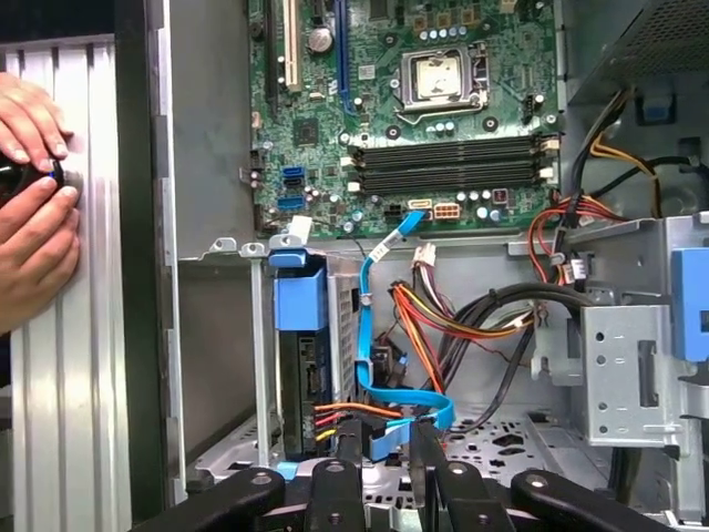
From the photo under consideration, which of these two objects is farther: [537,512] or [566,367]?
[566,367]

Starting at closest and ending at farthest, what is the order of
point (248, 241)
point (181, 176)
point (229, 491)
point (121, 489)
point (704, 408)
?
point (229, 491) < point (704, 408) < point (181, 176) < point (248, 241) < point (121, 489)

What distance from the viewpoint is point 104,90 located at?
0.434 meters

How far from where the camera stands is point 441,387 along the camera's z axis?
0.298 meters

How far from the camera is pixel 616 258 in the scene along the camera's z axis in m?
0.244

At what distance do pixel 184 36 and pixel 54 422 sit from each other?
395mm

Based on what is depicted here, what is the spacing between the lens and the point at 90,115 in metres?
0.436

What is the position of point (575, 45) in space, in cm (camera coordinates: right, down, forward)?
(16.6, -16.9, 32.6)

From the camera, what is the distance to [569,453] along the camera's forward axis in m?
0.286

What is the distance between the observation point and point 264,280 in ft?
0.773

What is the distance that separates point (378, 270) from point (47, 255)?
1.005 ft

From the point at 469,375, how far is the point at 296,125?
0.841ft

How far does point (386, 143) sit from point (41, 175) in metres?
0.324

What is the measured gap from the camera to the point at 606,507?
0.319ft

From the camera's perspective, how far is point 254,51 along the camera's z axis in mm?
386

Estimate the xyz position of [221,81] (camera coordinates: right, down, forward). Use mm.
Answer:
(-105, -149, 343)

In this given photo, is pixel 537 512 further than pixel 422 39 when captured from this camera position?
No

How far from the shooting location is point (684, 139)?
331 millimetres

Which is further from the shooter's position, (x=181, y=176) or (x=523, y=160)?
(x=523, y=160)

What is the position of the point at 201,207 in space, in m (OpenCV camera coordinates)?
(-0.107, -0.044, 0.306)

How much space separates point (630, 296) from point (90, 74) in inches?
19.96

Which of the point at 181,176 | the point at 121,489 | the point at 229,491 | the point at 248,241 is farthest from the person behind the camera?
the point at 121,489

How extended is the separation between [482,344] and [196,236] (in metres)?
0.236
